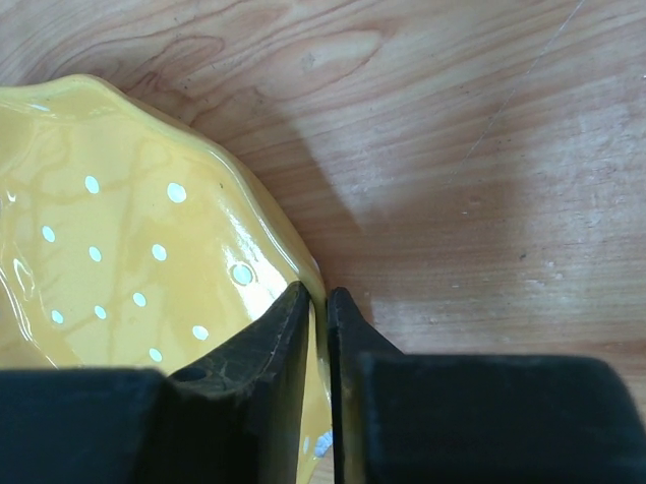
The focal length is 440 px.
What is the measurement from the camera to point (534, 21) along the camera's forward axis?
0.10 m

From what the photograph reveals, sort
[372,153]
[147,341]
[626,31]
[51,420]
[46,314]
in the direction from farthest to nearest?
[46,314] > [147,341] > [372,153] > [626,31] > [51,420]

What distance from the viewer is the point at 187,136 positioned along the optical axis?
146 millimetres

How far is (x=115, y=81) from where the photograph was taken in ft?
0.53

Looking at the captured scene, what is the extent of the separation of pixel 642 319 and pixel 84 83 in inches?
7.53

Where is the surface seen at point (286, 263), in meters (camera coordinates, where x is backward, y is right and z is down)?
(-0.149, -0.012, 0.007)

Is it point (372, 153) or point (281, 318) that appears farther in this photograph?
point (372, 153)

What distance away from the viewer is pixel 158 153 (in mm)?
158

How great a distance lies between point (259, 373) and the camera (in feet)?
0.25

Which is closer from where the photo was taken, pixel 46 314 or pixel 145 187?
pixel 145 187

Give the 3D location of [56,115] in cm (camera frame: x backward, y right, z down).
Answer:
(-17.1, -10.3, -4.9)

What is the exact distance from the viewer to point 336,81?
0.13m

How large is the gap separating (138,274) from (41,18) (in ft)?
0.34

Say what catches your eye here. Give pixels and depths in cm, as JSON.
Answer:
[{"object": "scalloped yellow plate", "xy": [102, 252], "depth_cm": 18.9}]

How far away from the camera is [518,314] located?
0.14 m

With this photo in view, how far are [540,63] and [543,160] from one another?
0.082 feet

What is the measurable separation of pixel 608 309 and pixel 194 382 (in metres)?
0.12

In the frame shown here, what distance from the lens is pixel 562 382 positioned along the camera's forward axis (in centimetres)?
3.3
